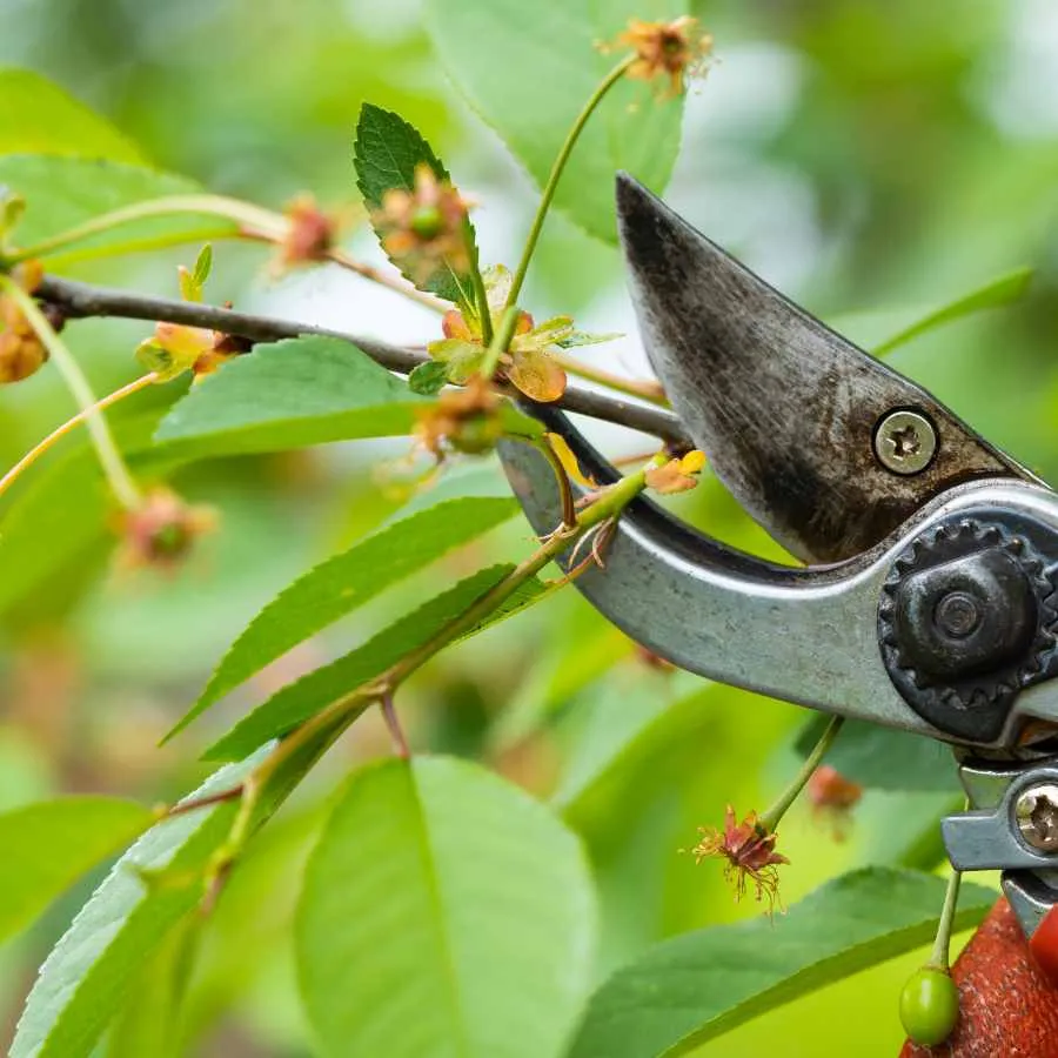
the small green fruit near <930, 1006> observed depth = 27.8 cm
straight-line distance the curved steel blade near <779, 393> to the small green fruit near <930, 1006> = 6.9 cm
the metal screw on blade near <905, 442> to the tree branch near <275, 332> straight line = 7.0 cm
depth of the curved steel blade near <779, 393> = 28.5 cm
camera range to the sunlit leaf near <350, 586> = 27.5 cm
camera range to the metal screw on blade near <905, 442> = 28.5 cm
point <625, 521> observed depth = 28.9 cm
